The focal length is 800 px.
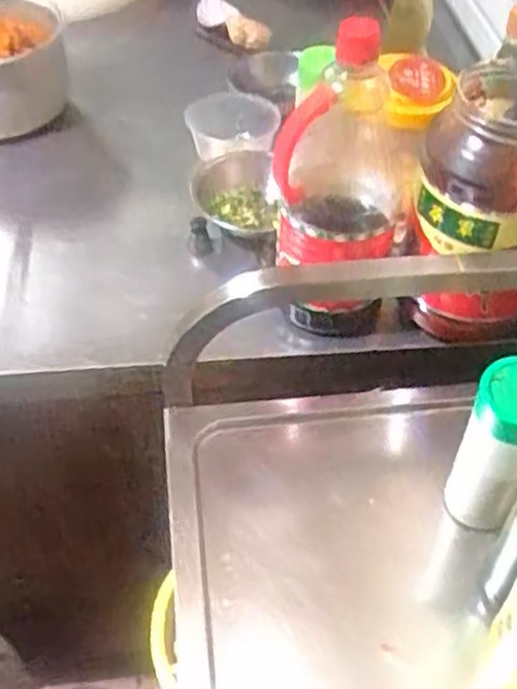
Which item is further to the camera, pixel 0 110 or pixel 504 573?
pixel 0 110

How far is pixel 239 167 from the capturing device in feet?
3.301

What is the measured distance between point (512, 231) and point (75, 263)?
1.590 feet

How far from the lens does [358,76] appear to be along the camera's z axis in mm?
666

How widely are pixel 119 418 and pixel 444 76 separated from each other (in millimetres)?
504

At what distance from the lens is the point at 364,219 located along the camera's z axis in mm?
739

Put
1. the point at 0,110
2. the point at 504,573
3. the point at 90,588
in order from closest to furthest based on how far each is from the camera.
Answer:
the point at 504,573 < the point at 0,110 < the point at 90,588

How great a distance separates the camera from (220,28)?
53.07 inches

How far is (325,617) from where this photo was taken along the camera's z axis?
0.876 m

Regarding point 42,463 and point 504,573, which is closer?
point 504,573

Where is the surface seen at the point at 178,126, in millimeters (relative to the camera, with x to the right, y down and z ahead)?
(-101, -274, 1026)

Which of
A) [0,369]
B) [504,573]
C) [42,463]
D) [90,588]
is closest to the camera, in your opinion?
[504,573]

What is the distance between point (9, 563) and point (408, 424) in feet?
1.842

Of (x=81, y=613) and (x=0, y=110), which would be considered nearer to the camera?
(x=0, y=110)

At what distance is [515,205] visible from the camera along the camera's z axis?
27.12 inches

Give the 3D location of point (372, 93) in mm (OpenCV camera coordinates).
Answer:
(96, -211, 684)

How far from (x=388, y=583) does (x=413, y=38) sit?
2.013 ft

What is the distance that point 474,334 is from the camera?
0.800 m

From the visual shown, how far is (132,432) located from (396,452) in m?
0.284

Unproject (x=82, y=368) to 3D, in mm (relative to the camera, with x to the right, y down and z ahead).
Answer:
(-169, 24, 772)

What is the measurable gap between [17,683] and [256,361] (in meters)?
0.545

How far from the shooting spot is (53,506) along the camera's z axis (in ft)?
3.122

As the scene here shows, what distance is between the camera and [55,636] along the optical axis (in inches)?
45.74
